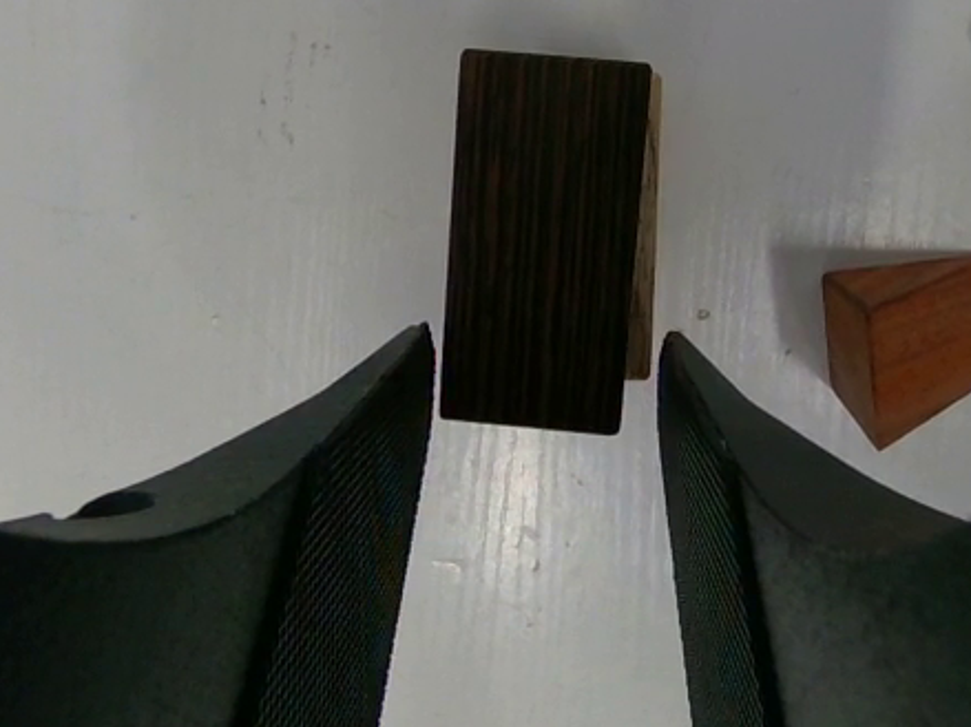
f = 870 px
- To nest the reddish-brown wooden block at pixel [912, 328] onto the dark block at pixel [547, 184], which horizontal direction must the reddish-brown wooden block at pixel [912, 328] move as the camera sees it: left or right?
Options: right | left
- left
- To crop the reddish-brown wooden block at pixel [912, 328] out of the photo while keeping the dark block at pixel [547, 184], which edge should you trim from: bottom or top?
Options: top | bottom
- bottom
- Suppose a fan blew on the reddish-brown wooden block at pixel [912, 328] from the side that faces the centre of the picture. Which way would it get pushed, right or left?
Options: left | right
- right
